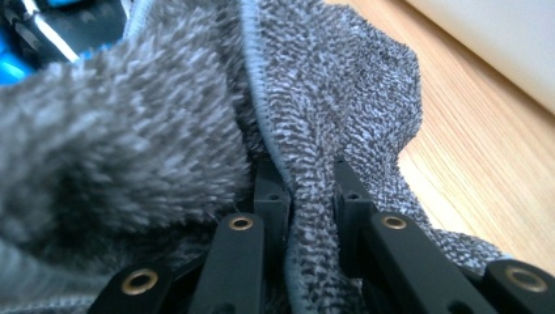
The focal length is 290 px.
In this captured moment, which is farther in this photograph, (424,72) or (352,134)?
(424,72)

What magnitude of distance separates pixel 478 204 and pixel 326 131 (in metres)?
0.10

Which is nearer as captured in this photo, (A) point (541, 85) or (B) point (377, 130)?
(B) point (377, 130)

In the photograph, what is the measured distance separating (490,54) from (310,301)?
18.3cm

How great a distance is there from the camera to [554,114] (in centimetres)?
17.7

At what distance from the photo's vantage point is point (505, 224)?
0.457 ft

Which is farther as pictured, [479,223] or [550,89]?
[550,89]

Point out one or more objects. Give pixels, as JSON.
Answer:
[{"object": "grey fluffy cloth", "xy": [164, 131]}]

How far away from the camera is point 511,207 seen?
143mm

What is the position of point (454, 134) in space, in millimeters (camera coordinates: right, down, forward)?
(95, -12, 152)

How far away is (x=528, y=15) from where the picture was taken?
146mm

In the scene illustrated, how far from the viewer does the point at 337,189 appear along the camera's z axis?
3.14 inches

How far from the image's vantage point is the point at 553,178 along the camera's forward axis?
0.514 ft

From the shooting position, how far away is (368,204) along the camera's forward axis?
73 mm

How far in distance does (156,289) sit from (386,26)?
181mm

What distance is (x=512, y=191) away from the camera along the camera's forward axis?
0.482 feet

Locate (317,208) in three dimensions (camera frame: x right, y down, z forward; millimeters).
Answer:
(11, 14, 76)

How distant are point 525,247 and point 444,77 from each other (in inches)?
3.86
